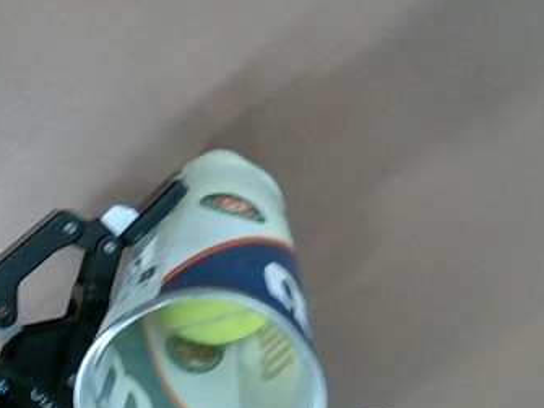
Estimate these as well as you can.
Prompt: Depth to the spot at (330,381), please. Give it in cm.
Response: 45.0 centimetres, roughly.

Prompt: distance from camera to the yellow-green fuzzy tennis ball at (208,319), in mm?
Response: The camera is 240 millimetres from the yellow-green fuzzy tennis ball at (208,319).

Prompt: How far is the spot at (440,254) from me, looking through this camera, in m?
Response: About 0.416 metres from the camera.

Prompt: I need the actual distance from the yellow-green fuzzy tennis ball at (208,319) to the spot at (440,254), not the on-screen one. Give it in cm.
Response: Around 22.1 centimetres.

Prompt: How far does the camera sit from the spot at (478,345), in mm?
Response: The camera is 437 millimetres from the spot at (478,345).

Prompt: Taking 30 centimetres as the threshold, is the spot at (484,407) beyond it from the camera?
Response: yep

